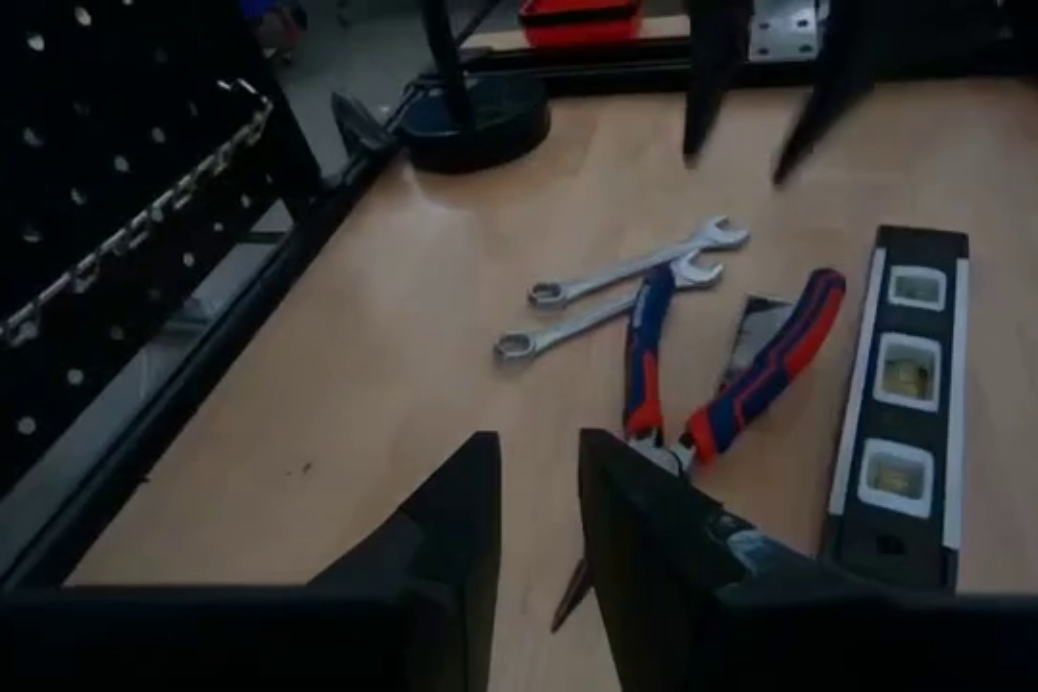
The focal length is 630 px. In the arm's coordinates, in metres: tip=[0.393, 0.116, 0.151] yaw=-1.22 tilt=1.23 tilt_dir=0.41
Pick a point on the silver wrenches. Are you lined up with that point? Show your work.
Silver wrenches: pixel (616, 273)
Going straight down, the gripper lands: below the picture
Error right in the picture: about 0.049 m
Error up in the picture: about 0.242 m
Picture right, in the arm's axes = (cos(yaw), sin(yaw)) = (cos(-1.22), sin(-1.22)) = (0.344, -0.939)
Picture up, in the arm's axes = (-sin(yaw), cos(yaw)) = (0.939, 0.344)
Move = error right * picture right + error up * picture up = 0.049 * (0.344, -0.939) + 0.242 * (0.939, 0.344) = (0.244, 0.037) m
Target = tip + move = (0.393, 0.116) + (0.244, 0.037) = (0.637, 0.153) m
Distance to move = sqrt(0.244^2 + 0.037^2) = 0.247 m
Lined up (within 0.02 m)? 0.247 >= 0.02, so no
